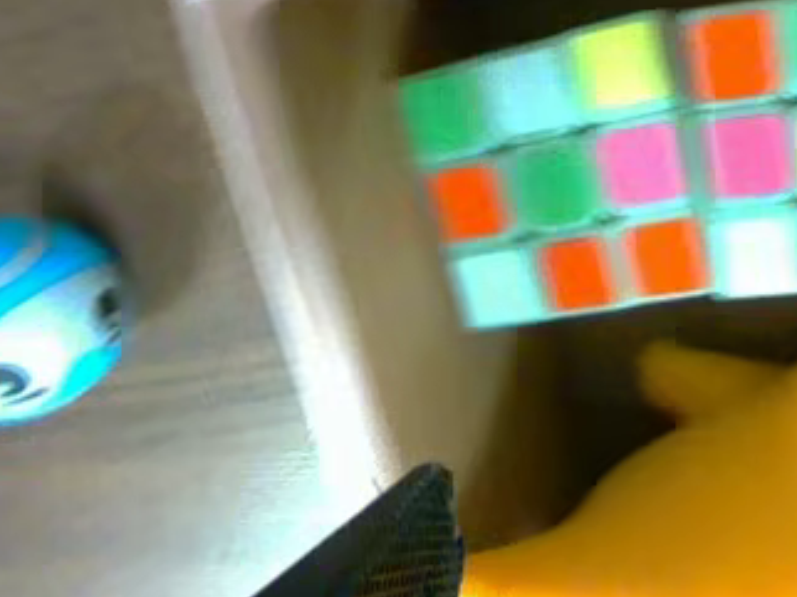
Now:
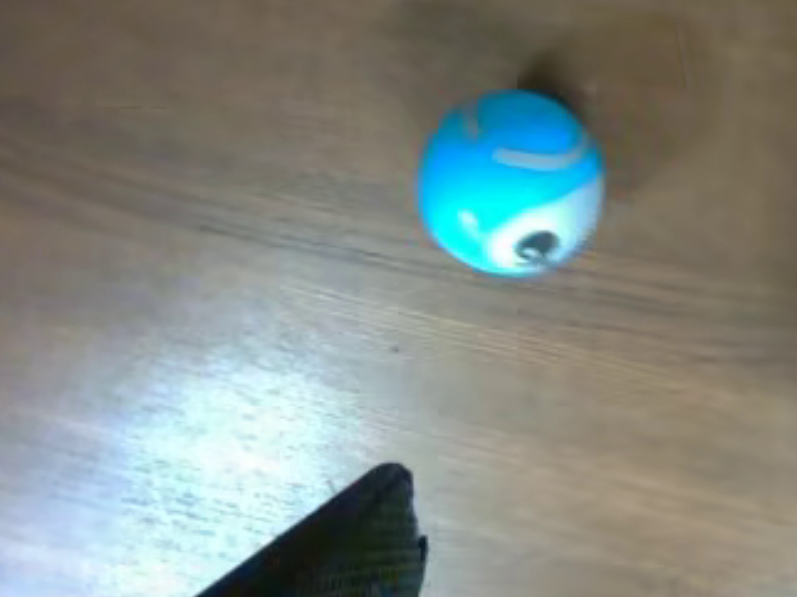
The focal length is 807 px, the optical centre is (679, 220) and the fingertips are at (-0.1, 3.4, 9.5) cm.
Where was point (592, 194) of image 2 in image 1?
[72, 302]
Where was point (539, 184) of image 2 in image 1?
out of view
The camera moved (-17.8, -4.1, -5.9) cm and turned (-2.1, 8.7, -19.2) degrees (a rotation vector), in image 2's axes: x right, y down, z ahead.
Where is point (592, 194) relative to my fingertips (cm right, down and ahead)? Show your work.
Same point in image 1: (72, 302)
Lens distortion: small
Corrected for the turn = (72, 302) rotated by (2.1, -8.7, 19.2) degrees = (-133, 26)
Shift in x = -133 - 592 = -725 px
Pixels from centre = -133 - 679 = -812 px
Depth = (focal length * move right - pixels from centre * move ahead) / shift = (807 * (-17.8) - (-812) * (-5.9)) / (-725) = (-14364.6 - 4790.8) / (-725) = -19155.4 / (-725) = 26.4 cm
Right of the camera = (x - centre x) * depth / focal length = (592 - 679) * 26.4 / 807 = -2.8 cm
Down from the camera = (y - centre y) * depth / focal length = (194 - 220) * 26.4 / 807 = -0.9 cm
From the fingertips = (right, down, depth) - fingertips = (-2.8, -0.9, 26.4) - (-0.1, 3.4, 9.5) = (-2.7, -4.3, 16.9) cm
If I closed now, would that point be between the fingertips? no
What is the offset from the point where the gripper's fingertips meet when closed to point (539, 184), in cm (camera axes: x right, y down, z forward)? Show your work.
Same point in image 1: out of view, so can't triangulate
Depth: about 24.3 cm
Right of the camera = (x - centre x) * depth / focal length = (539 - 679) * 24.3 / 807 = -4.2 cm
Down from the camera = (y - centre y) * depth / focal length = (184 - 220) * 24.3 / 807 = -1.1 cm
From the fingertips = (right, down, depth) - fingertips = (-4.2, -1.1, 24.3) - (-0.1, 3.4, 9.5) = (-4.1, -4.5, 14.8) cm
If I closed now, would that point be between the fingertips? no
